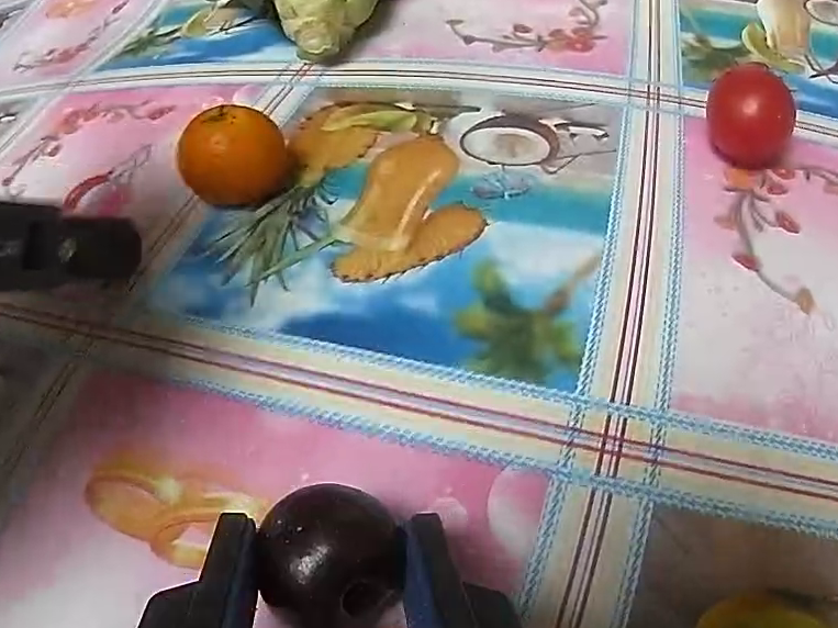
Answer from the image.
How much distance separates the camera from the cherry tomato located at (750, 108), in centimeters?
16.3
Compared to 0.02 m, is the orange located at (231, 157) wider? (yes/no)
Yes.
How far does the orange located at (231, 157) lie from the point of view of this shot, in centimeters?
19.5
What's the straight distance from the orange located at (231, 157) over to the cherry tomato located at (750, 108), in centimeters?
16.0
